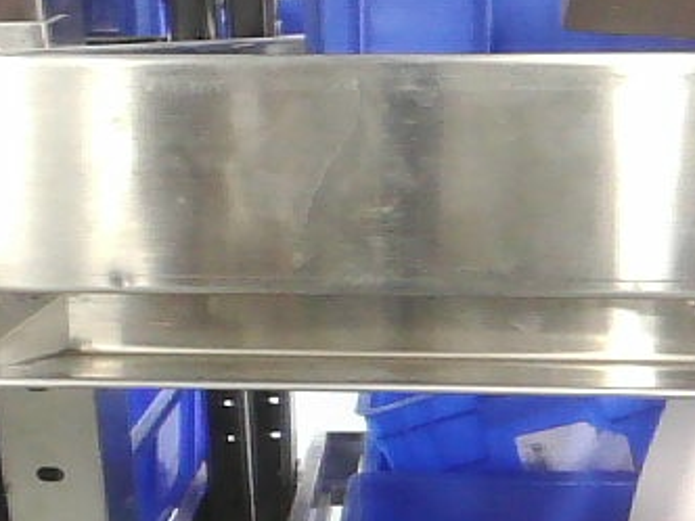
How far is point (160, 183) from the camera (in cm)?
29.9
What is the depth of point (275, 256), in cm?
30.3
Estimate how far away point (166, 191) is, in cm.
30.0
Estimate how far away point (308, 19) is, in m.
0.57
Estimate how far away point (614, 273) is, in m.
0.30
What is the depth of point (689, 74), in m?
0.28
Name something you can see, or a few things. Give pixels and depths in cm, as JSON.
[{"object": "stainless steel shelf tray", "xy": [681, 224], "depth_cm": 29.3}]
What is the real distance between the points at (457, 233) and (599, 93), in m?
0.06
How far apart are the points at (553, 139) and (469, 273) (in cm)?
4.5
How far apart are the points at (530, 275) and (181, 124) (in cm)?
10.9
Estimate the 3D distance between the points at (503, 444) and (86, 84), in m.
0.71
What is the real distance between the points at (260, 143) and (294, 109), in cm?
1.4
